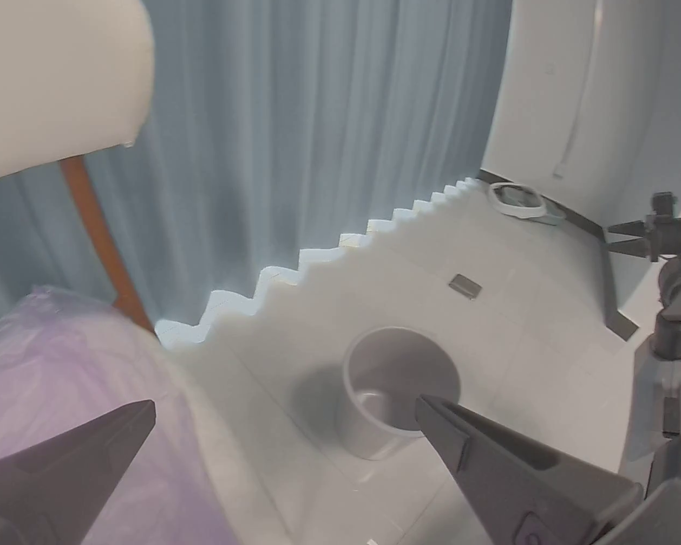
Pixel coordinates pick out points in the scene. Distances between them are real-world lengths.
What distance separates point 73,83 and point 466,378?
3.220 feet

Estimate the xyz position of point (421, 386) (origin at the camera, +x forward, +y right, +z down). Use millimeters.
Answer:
(565, 173, 234)

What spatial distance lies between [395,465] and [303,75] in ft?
3.02

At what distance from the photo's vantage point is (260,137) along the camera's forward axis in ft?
2.09

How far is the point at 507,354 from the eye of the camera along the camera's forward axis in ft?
2.88

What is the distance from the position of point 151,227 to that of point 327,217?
62.3cm

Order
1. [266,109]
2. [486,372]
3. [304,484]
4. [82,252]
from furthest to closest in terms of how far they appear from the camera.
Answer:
[486,372] → [266,109] → [304,484] → [82,252]

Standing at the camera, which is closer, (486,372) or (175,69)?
(175,69)

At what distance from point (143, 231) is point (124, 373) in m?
0.41

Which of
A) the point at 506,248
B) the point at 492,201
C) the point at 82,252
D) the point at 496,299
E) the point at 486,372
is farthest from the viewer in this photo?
the point at 492,201

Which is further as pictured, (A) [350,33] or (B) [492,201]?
(B) [492,201]

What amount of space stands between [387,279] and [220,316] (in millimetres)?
591

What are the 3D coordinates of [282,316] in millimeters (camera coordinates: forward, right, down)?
(804, -166, 131)

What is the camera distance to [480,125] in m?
1.62

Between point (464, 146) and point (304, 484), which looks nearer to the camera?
point (304, 484)

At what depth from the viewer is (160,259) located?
0.53 m

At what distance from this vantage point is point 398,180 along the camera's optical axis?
1.23 meters

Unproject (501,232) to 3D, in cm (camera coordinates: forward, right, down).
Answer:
(149.9, 90.3, -21.2)

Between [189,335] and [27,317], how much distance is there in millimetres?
544

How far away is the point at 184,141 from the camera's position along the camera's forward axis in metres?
0.49

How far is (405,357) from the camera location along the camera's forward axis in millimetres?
577

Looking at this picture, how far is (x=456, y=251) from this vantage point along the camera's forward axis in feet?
4.14

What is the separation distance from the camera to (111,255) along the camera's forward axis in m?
0.26
